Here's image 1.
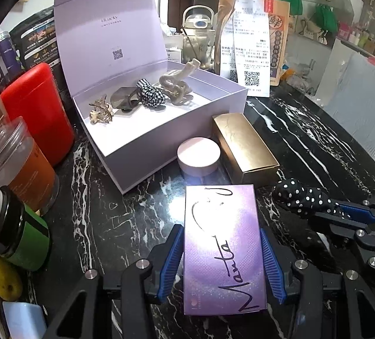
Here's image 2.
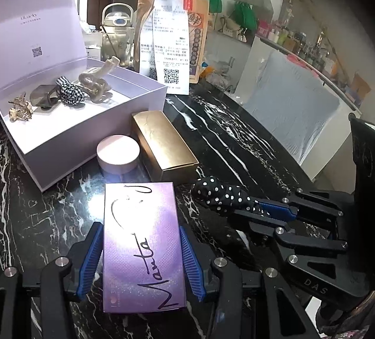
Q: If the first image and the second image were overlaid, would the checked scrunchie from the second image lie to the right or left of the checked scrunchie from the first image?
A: Left
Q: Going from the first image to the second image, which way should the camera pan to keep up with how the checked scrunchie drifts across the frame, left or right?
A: Left
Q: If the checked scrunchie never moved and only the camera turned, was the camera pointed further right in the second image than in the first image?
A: Yes
